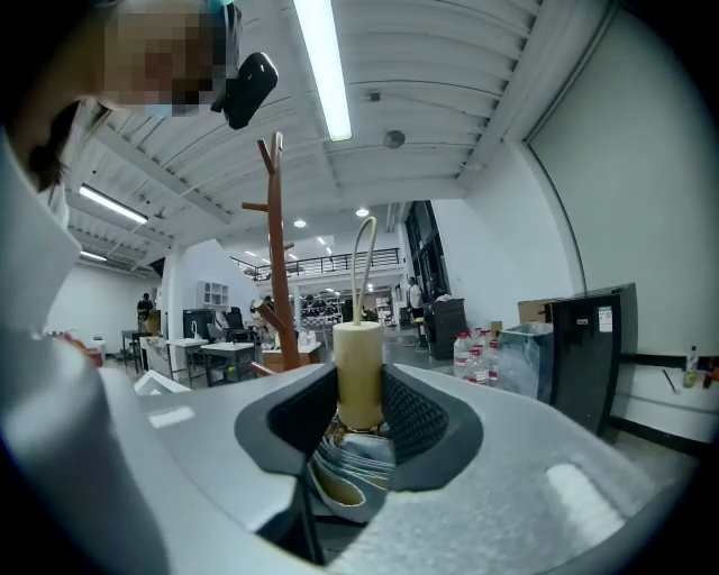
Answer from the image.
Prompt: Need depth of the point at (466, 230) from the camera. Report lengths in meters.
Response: 2.283 m

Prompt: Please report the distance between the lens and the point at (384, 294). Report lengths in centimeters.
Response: 643.2 cm

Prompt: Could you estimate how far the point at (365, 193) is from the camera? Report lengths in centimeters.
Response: 215.0 cm

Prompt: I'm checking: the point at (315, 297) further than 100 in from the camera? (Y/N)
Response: Y

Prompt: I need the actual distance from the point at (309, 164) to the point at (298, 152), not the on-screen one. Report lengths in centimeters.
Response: 23.0 cm

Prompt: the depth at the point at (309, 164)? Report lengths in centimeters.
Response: 167.8 cm

